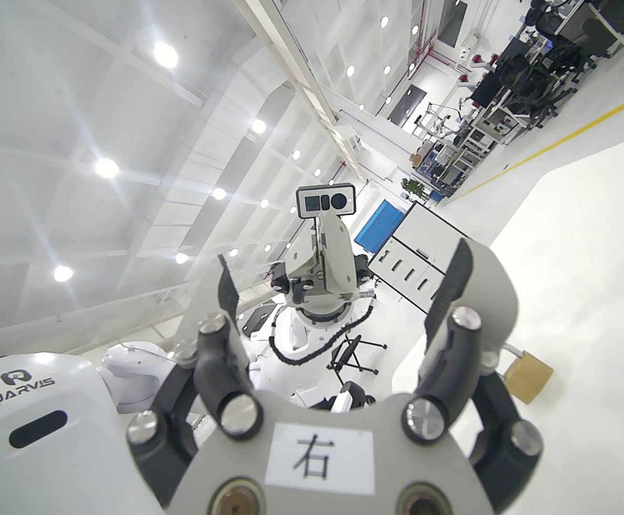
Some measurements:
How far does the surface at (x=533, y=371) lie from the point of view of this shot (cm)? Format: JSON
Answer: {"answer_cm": 22.9}
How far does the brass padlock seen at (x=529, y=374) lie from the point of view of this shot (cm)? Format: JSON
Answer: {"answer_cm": 23.0}
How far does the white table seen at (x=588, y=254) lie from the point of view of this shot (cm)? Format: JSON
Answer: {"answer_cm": 26.4}
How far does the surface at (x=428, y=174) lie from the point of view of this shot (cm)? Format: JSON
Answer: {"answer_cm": 529.4}
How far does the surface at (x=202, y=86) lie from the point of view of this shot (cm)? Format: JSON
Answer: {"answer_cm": 293.8}
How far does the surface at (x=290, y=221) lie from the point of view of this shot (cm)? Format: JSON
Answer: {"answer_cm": 627.7}
